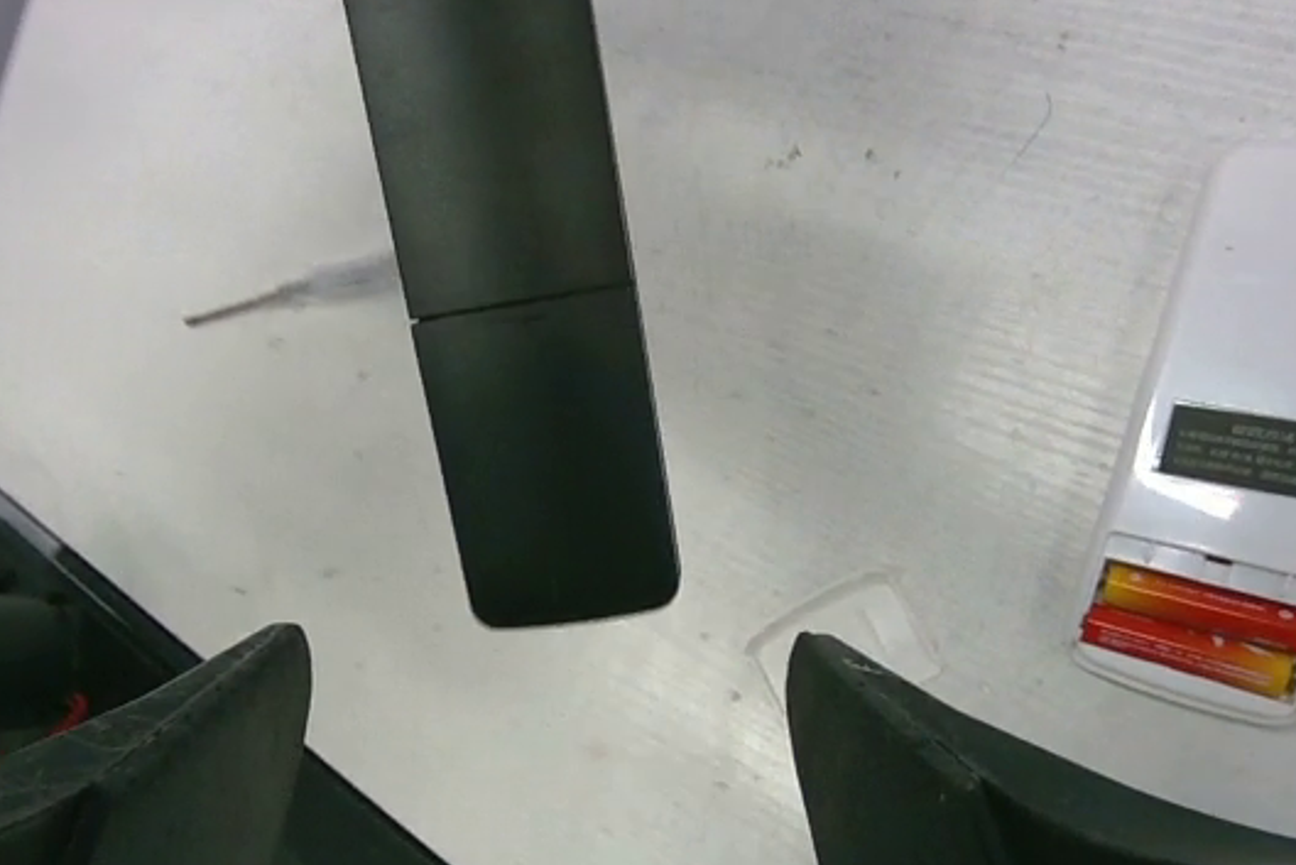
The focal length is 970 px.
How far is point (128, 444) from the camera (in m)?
0.457
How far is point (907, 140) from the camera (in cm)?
28.2
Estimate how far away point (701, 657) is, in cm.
30.2
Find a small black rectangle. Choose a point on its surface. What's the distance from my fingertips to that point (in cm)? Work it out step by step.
Where the fingertips would meet: at (544, 652), depth ≈ 14.9 cm
Small black rectangle: at (1267, 454), depth ≈ 21.7 cm
Forward = object depth − fingertip depth = 21.7 − 14.9 = 6.8 cm
Right of the fingertips ≈ 16.3 cm
Down from the fingertips ≈ -3.6 cm
Total distance = √(forward² + right² + down²) = √(6.8² + 16.3² + (-3.6)²) = 18.0 cm
